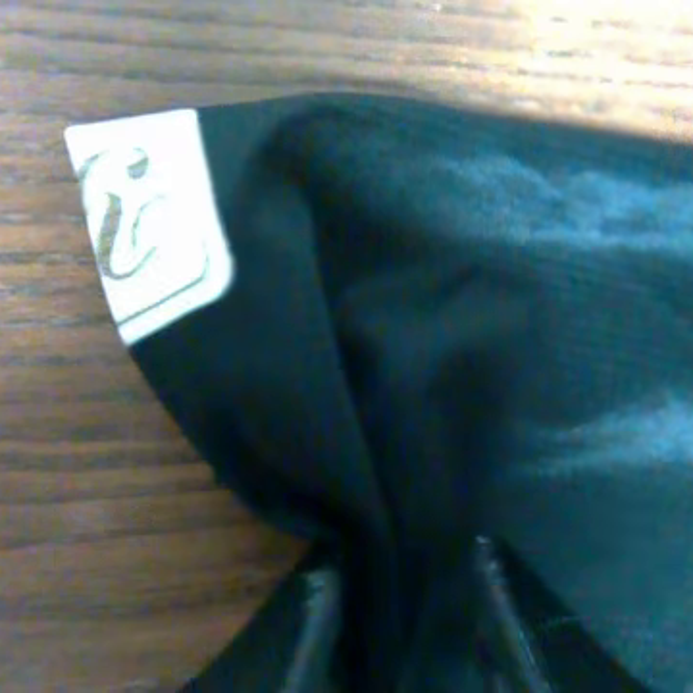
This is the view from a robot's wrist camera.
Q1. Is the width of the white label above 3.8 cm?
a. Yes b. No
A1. b

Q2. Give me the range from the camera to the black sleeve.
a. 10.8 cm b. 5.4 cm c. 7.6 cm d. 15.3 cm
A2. a

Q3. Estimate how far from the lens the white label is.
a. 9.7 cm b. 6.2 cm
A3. a

